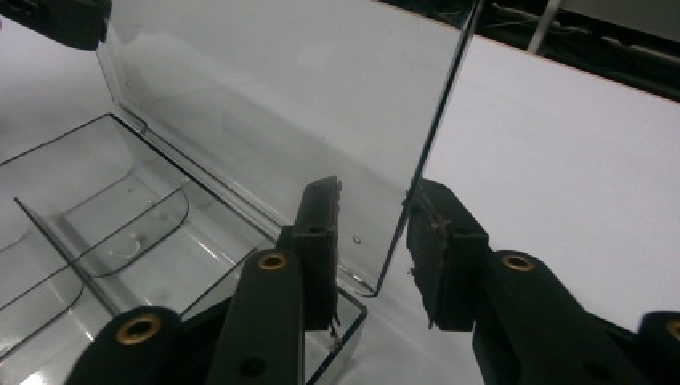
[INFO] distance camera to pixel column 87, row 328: 16 cm
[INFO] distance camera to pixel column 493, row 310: 7 cm
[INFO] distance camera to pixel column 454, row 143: 25 cm
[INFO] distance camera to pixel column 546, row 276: 7 cm
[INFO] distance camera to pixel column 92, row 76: 30 cm
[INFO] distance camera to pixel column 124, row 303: 17 cm
